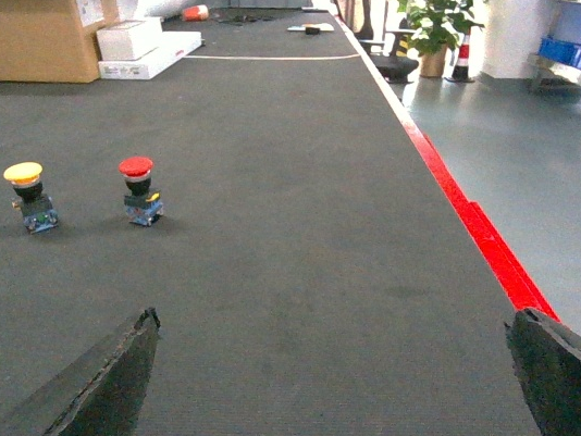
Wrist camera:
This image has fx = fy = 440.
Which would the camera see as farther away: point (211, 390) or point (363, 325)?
point (363, 325)
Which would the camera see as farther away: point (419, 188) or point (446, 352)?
point (419, 188)
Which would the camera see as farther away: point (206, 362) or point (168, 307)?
point (168, 307)
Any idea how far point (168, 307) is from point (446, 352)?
25.7 cm
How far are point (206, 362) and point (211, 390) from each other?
2.8 cm
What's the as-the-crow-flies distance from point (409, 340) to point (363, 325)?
4.2 cm
